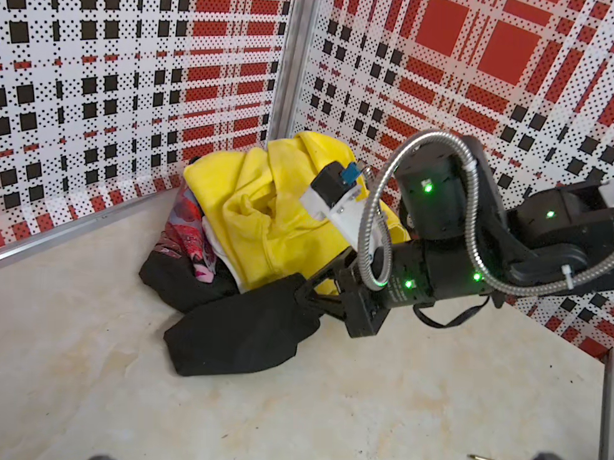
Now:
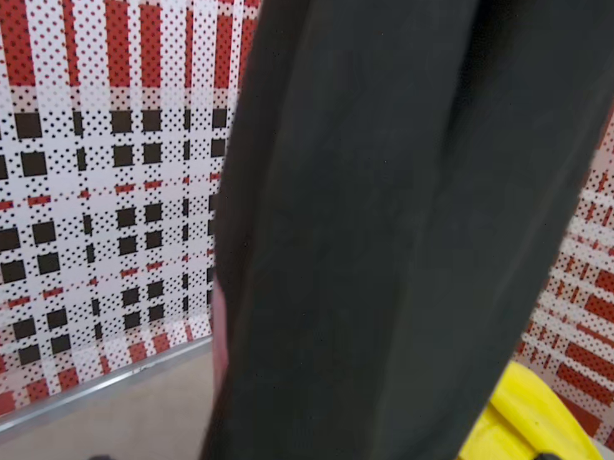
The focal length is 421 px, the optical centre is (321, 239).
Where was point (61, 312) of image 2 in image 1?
[37, 165]
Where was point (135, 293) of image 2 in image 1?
[94, 153]
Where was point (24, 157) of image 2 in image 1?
[11, 25]
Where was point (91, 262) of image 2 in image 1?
[61, 123]
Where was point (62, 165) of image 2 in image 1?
[41, 35]
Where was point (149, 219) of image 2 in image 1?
[107, 88]
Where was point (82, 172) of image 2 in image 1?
[56, 42]
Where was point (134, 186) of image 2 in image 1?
[96, 57]
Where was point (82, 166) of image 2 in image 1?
[57, 37]
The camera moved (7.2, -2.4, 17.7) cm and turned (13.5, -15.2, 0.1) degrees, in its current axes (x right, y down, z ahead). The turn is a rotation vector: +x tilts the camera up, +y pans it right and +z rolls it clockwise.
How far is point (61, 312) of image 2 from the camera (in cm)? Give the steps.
Same point in image 1: (37, 165)
Lens distortion: small
With the camera's turn undone = (37, 165) rotated by (-13.5, 15.2, -0.1) degrees = (180, 269)
Disparity in x = 180 − 61 = 119 px
Pixels from centre = 180 − 321 = -141 px
Depth = (focal length × move right − pixels from centre × move ahead) ÷ disparity = (421 × 7.2 − (-141) × 17.7) ÷ 119 = (3031.2 − (-2495.7)) ÷ 119 = 5526.9 ÷ 119 = 46.4 cm
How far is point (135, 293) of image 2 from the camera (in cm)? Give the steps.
Same point in image 1: (94, 153)
Lens distortion: small
With the camera's turn undone = (94, 153) rotated by (-13.5, 15.2, -0.1) degrees = (226, 257)
Disparity in x = 226 − 135 = 91 px
Pixels from centre = 226 − 321 = -95 px
Depth = (focal length × move right − pixels from centre × move ahead) ÷ disparity = (421 × 7.2 − (-95) × 17.7) ÷ 91 = (3031.2 − (-1681.5)) ÷ 91 = 4712.7 ÷ 91 = 51.8 cm
